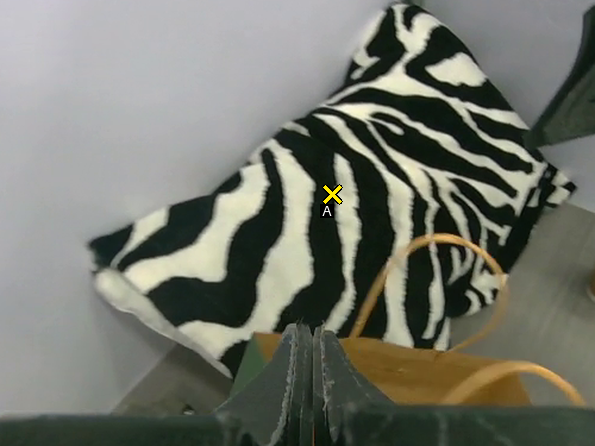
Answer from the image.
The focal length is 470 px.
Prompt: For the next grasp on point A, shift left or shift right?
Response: Measured against the claw, point A lies right.

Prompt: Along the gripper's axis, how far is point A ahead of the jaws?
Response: Only counting the approach direction, point A is forward of the fingertip plane by 31.2 cm.

